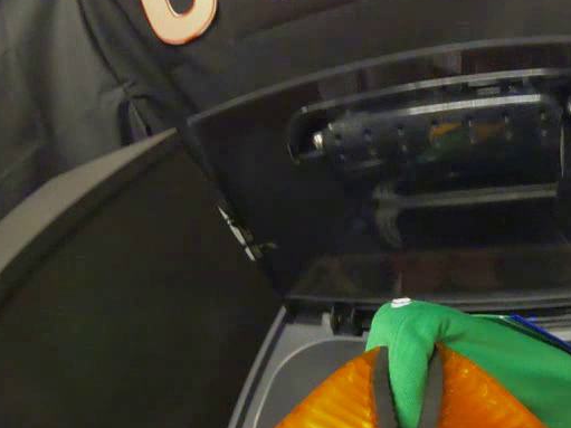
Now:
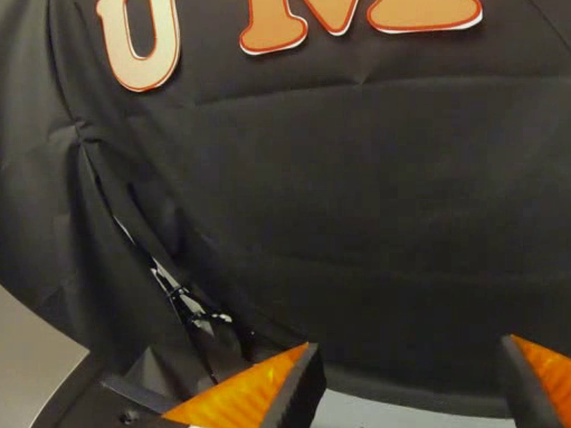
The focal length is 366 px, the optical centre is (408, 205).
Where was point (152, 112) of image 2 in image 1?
[195, 57]
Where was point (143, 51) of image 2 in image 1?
[183, 10]
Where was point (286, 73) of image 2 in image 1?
[307, 1]
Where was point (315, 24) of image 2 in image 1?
out of view
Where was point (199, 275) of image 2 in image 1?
[245, 206]
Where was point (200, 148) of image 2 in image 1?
[240, 77]
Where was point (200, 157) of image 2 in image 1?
[241, 85]
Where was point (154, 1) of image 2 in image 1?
out of view
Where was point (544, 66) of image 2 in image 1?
out of view
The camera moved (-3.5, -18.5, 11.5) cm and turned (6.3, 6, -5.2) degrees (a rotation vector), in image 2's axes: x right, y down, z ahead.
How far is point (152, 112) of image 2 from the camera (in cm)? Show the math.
In image 1: (195, 57)
Lens distortion: too large to triangulate
Depth ≈ 66.7 cm
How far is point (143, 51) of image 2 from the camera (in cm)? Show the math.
In image 1: (183, 10)
Lens distortion: too large to triangulate
Depth ≈ 57.5 cm
